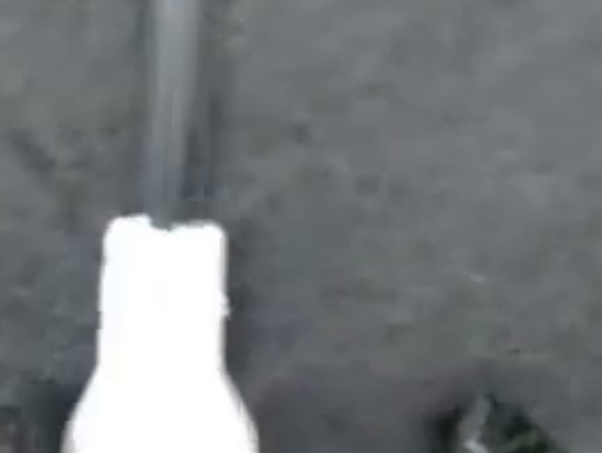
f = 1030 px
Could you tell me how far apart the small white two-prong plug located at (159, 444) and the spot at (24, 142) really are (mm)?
37 millimetres
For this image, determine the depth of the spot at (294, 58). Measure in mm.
109 millimetres
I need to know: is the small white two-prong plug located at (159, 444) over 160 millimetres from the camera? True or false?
False
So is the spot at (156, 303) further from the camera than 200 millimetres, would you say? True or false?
False
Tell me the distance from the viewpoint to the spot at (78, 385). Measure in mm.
128 millimetres
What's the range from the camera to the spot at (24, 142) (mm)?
113 millimetres
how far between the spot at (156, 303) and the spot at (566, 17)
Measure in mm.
51 millimetres
